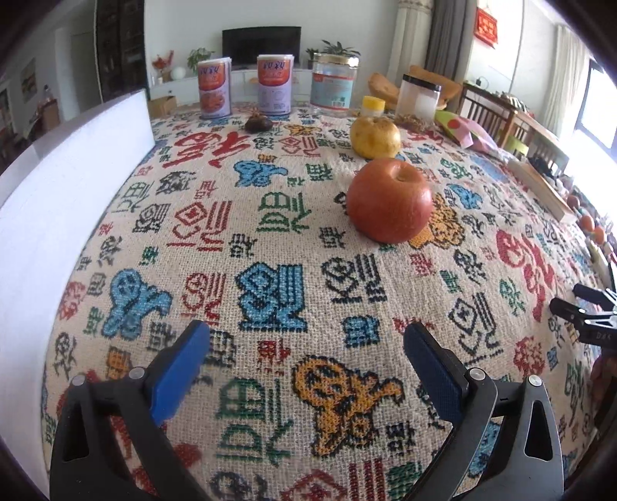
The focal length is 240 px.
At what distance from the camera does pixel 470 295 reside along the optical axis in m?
0.15

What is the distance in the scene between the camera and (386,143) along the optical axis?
0.819ft

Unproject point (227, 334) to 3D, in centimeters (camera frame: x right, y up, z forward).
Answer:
(-4.5, -4.6, 12.7)

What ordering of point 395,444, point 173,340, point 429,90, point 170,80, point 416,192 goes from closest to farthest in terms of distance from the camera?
point 395,444, point 173,340, point 416,192, point 429,90, point 170,80

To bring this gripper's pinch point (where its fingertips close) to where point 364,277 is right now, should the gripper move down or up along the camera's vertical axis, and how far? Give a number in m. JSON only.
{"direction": "up", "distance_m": 0.020}

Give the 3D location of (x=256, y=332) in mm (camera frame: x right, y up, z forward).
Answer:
(-28, -45, 130)

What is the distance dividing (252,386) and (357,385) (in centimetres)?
5.6

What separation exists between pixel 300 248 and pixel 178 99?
9.735ft

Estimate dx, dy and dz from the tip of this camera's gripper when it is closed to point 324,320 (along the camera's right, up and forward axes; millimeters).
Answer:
(12, -4, 8)

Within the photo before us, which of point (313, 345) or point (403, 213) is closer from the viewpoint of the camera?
point (313, 345)

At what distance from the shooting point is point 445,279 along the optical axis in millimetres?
163

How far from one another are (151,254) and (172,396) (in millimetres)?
130

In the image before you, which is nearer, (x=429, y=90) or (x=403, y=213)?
(x=403, y=213)

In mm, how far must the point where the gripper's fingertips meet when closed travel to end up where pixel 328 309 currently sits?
19

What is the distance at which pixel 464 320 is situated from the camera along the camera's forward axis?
0.14 metres

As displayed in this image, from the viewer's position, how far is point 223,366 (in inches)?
4.52

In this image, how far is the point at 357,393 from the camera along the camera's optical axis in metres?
0.11

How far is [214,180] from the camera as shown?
0.751 ft

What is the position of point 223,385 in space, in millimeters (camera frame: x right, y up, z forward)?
(-44, -69, 107)

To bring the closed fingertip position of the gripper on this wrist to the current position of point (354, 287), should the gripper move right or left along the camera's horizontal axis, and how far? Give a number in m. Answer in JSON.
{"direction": "right", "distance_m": 0.033}

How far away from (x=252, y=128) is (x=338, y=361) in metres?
0.33

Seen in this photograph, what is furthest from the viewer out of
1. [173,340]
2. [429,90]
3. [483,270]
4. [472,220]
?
[429,90]

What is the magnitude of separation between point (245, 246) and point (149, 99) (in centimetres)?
312.9

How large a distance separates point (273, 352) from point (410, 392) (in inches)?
3.20

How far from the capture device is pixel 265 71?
1.023 ft

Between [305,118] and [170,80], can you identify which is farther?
[170,80]

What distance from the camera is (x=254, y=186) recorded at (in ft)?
0.73
